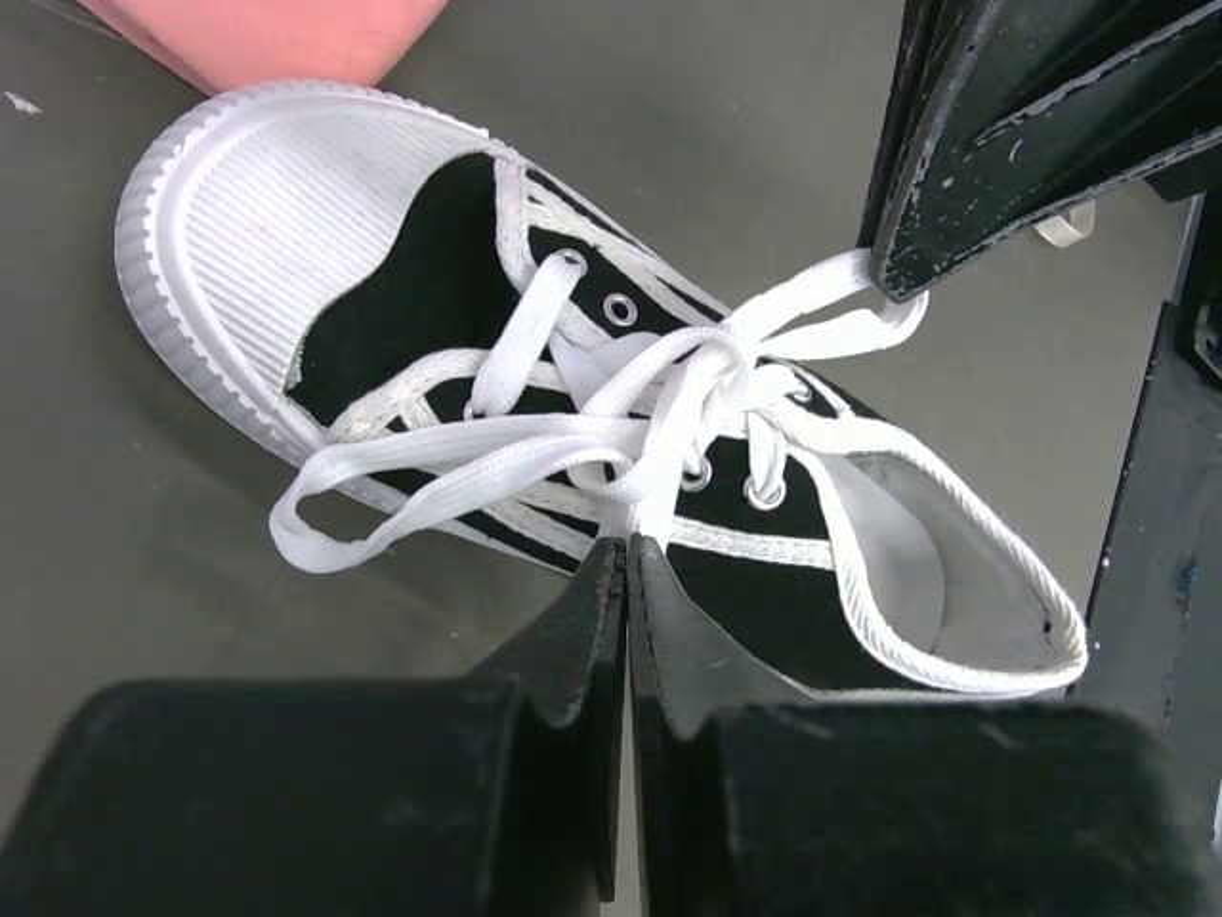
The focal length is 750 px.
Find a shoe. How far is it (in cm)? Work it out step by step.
Position in the image: (375, 287)
Edges: (119, 277), (955, 476)
Apparent span = √((955 − 119)² + (476 − 277)²) = 859 px
True span ≈ 19.4 cm
Distance = focal length × true span / apparent span = 750 × 19.4 / 859 = 16.9 cm
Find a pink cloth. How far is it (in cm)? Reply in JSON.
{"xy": [218, 42], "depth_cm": 17.2}
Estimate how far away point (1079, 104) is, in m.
0.13
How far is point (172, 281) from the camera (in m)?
0.14
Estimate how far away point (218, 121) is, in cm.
14.8
